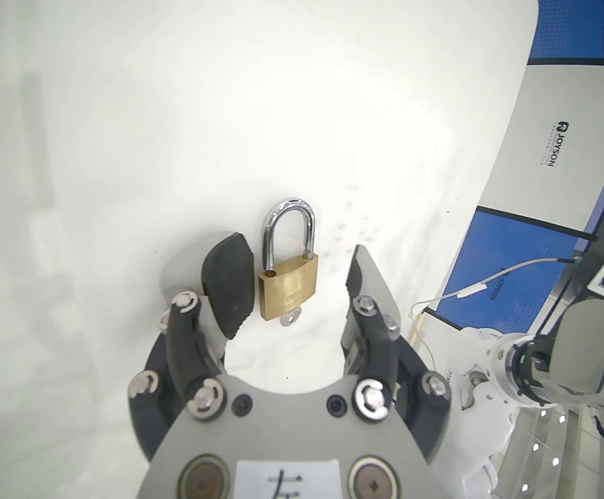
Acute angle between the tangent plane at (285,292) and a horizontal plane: 5 degrees
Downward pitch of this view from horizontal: 40 degrees
